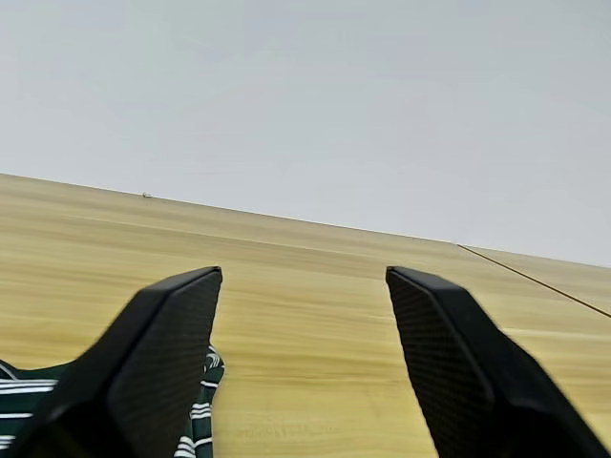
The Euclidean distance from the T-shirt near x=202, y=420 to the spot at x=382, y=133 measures 56.6 centimetres.
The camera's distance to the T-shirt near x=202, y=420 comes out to 17.1 centimetres.
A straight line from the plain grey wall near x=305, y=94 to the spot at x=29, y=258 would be 48.3 centimetres long.
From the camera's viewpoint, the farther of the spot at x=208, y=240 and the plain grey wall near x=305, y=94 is the plain grey wall near x=305, y=94.
